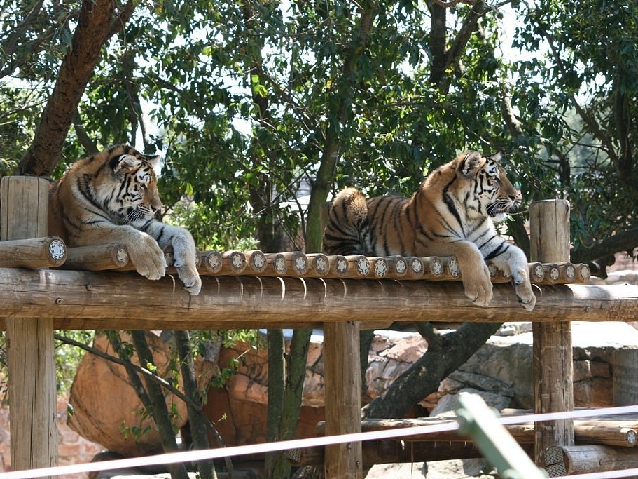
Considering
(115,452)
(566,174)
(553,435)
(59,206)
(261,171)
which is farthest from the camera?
(115,452)

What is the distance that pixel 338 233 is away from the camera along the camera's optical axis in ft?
40.9

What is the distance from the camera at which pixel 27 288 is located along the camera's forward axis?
7502mm

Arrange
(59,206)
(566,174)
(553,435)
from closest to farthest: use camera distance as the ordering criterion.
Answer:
1. (59,206)
2. (553,435)
3. (566,174)

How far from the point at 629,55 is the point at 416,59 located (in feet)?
5.85

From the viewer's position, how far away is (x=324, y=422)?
11876 millimetres

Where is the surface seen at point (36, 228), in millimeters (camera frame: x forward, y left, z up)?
(8373, 1354, 54)

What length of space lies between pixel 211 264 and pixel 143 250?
1.90ft

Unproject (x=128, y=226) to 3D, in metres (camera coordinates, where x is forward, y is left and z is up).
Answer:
(8.38, 0.91, 0.06)

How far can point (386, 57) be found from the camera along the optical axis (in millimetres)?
13161

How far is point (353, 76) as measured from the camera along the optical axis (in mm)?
13745

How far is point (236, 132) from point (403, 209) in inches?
80.5

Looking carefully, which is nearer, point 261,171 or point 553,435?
point 553,435

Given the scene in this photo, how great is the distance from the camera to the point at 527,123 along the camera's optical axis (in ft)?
51.2

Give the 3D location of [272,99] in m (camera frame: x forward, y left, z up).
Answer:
(15.13, 0.41, 1.21)

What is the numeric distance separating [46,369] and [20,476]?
2.81 metres

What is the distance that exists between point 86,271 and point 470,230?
391 centimetres

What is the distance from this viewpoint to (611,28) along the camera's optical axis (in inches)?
542

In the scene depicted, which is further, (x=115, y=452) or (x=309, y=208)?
(x=115, y=452)

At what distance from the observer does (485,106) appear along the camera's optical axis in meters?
14.3

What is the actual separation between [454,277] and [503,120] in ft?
22.6

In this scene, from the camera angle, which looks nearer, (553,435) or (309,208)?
(553,435)

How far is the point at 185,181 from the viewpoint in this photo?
1466cm
